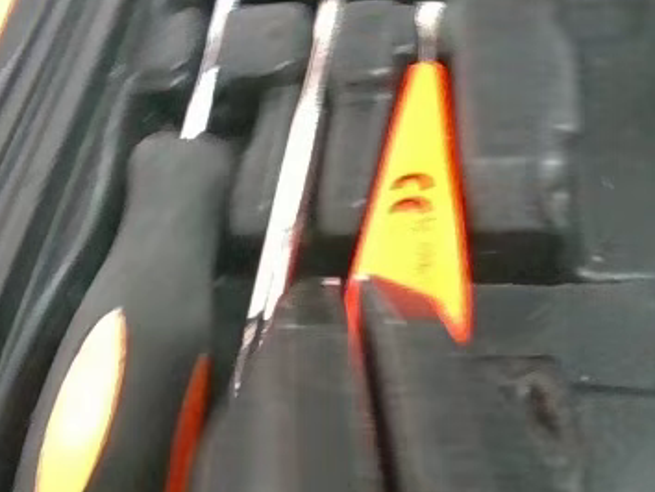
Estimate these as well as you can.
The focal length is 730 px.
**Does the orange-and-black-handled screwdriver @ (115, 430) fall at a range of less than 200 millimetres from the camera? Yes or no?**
Yes.

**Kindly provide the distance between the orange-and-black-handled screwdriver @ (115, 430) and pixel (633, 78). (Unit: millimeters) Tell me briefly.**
The straight-line distance between the orange-and-black-handled screwdriver @ (115, 430) and pixel (633, 78) is 113 millimetres.

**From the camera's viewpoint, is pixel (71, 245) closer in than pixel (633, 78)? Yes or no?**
Yes.

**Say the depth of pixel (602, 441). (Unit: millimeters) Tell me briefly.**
The camera sees pixel (602, 441) at a depth of 105 millimetres.

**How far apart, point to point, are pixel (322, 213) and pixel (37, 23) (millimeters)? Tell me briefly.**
The straight-line distance between pixel (322, 213) and pixel (37, 23) is 75 millimetres.

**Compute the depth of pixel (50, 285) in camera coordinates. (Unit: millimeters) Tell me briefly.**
From where the picture was taken, pixel (50, 285) is about 115 millimetres away.

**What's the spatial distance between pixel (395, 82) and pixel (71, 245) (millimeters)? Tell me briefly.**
The actual distance between pixel (395, 82) and pixel (71, 245) is close to 63 millimetres.

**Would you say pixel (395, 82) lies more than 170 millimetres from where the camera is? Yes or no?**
No.

